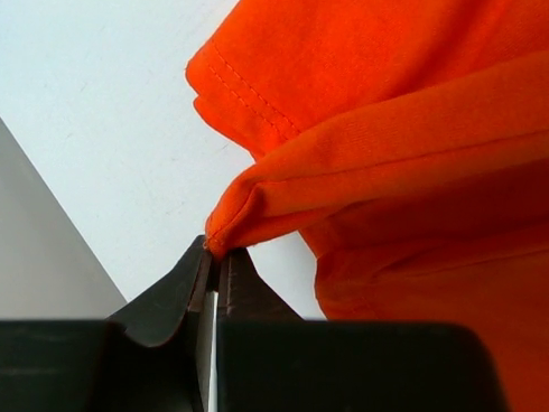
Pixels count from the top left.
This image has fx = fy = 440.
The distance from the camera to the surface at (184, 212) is 230 mm.
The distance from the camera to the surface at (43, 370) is 30 mm.
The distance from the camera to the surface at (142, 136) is 219 mm.
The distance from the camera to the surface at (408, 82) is 128 mm.
